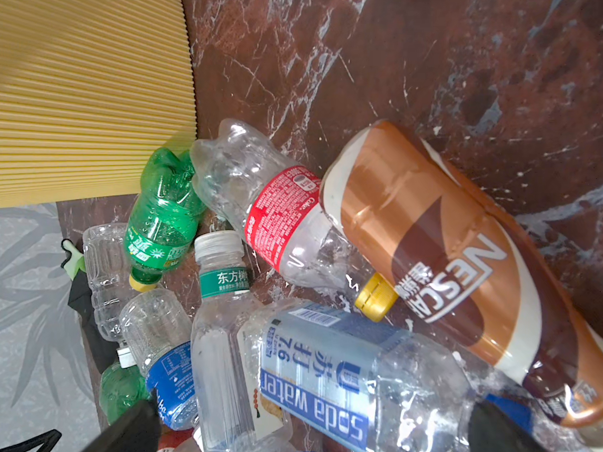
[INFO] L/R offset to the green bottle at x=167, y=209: Left by 12 cm
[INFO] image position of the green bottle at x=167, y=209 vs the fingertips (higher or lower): Higher
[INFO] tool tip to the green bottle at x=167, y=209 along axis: 21 cm
